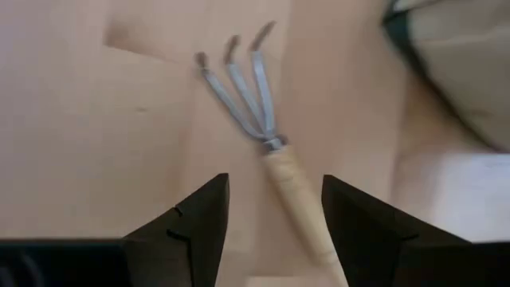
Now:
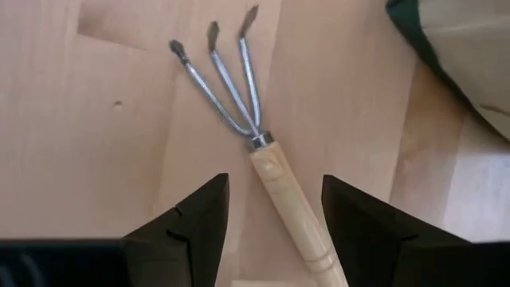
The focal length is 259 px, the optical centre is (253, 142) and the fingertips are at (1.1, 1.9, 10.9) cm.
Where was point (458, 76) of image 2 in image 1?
[448, 85]
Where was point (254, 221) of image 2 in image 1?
[267, 219]
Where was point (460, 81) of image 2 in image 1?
[449, 89]
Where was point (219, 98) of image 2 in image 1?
[235, 105]
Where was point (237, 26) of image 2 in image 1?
[251, 39]
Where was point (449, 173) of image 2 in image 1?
[439, 172]
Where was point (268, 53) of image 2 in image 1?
[278, 63]
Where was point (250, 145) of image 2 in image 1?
[263, 148]
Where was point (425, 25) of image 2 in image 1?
[415, 40]
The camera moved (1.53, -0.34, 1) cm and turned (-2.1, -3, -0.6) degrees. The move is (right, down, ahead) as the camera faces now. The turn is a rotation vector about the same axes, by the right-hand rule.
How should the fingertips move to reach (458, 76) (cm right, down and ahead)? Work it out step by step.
Same point in image 1: (448, 85)
Lens distortion: small, but there's too little parallax to triangulate reliably
Estimated depth ≈ 15.1 cm
Right of the camera ≈ 12.1 cm
Down from the camera ≈ -3.9 cm
Offset = (right, down, depth) − fingertips = (12.1, -3.9, 15.1) − (1.1, 1.9, 10.9) = (11.0, -5.8, 4.2) cm
Is that point where the fingertips would close? no
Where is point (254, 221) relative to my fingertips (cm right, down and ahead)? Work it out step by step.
Same point in image 1: (267, 219)
Lens distortion: small
Corrected for the turn = (267, 219) rotated by (2.1, 3, 0.6) degrees = (280, 209)
Disparity in x = 280 − 254 = 26 px
Pixels from centre = 280 − 253 = 27 px
Depth = (focal length × move right − pixels from centre × move ahead) ÷ disparity = (259 × 1.53 − 27 × 1) ÷ 26 = (396.27 − 27) ÷ 26 = 369.27 ÷ 26 = 14.2 cm
Right of the camera = (x − centre x) × depth ÷ focal length = (254 − 253) × 14.2 ÷ 259 = 0.1 cm
Down from the camera = (y − centre y) × depth ÷ focal length = (221 − 142) × 14.2 ÷ 259 = 4.3 cm
Offset = (right, down, depth) − fingertips = (0.1, 4.3, 14.2) − (1.1, 1.9, 10.9) = (-1.0, 2.4, 3.3) cm
Is that point where the fingertips would close? no
